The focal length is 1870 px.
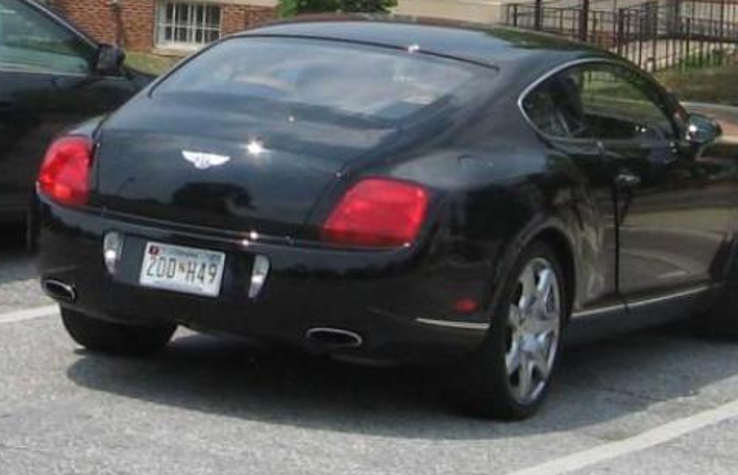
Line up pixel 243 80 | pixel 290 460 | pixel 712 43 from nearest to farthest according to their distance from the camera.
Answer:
pixel 290 460, pixel 243 80, pixel 712 43

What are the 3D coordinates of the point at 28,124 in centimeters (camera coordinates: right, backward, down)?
(-177, -976, -59)

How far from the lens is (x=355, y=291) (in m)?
6.55

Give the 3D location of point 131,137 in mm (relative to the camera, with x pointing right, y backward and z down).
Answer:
(-898, -7070, -380)

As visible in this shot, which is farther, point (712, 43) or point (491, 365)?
point (712, 43)

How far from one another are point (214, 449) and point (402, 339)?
79 centimetres

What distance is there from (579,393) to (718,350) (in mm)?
1426

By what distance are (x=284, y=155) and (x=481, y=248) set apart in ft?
2.57

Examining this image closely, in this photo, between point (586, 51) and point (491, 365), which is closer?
point (491, 365)

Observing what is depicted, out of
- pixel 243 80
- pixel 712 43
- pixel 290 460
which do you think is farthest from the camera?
pixel 712 43

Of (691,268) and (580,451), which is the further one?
(691,268)

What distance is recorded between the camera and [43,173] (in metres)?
7.37

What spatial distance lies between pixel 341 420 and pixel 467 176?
1016 millimetres

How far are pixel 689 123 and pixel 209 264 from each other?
9.51 feet

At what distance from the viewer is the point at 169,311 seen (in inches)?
268

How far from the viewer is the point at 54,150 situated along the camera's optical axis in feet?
24.1

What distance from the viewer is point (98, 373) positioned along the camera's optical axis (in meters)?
7.50

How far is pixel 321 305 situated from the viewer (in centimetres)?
657

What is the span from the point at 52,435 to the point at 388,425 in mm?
1234

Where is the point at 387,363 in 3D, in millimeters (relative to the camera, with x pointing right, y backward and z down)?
(66, -6721, 455)

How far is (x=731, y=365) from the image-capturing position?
8527mm

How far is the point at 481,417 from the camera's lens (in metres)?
7.02

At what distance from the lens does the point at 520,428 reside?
22.9 feet
